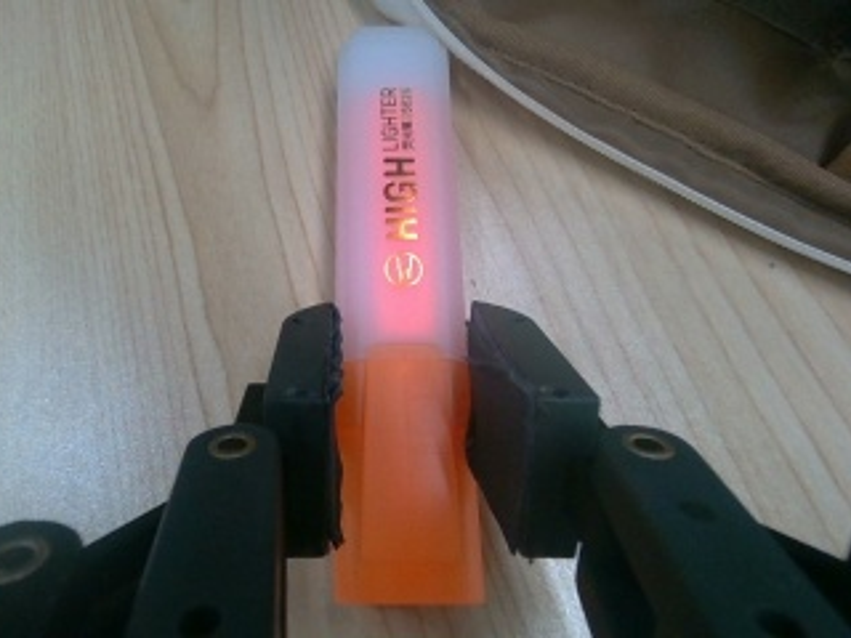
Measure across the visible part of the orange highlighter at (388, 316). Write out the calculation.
Actual size ≈ 1.9 cm
Edge pixels: (344, 316), (464, 316)
Size in the image = 464 − 344 = 120 px
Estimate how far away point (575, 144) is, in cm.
13.4
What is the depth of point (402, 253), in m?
0.093
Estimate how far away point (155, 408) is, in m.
0.117
